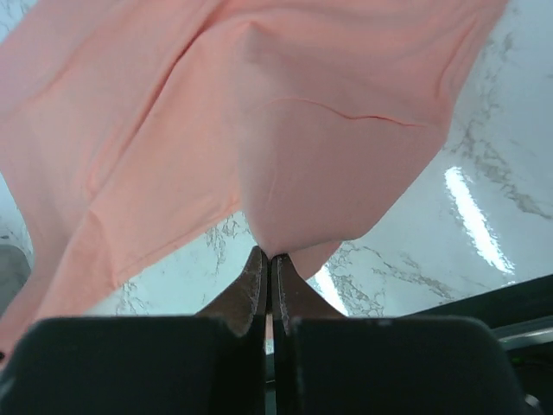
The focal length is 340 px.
pixel (359, 50) vs pixel (237, 287) closest	Pixel (237, 287).
camera depth of pixel (330, 300)	32.3 centimetres.
pixel (163, 48) camera depth	36.7 centimetres.
